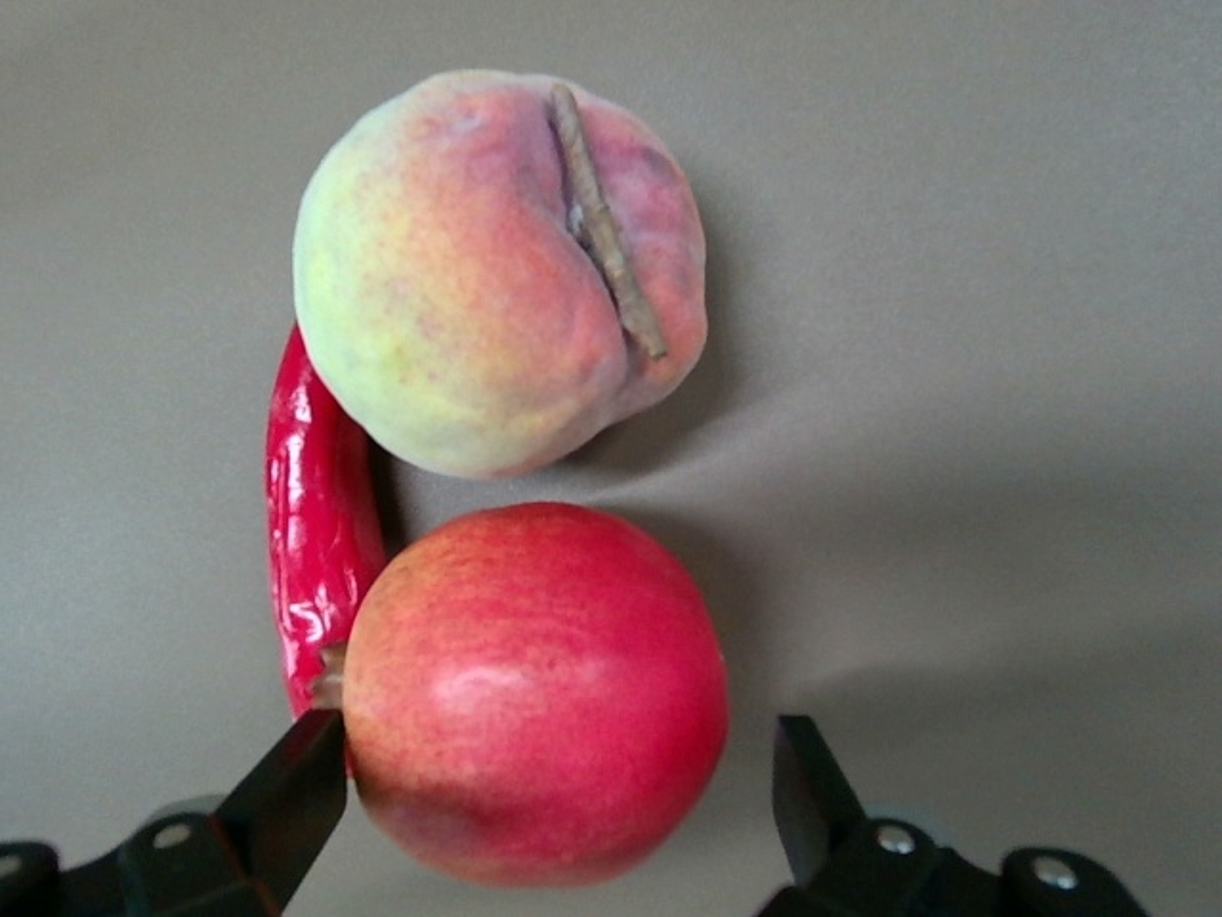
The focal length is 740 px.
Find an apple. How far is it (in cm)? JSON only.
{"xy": [537, 690], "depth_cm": 11.9}
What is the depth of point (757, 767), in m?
0.183
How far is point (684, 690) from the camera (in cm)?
12.7
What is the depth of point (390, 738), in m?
0.125
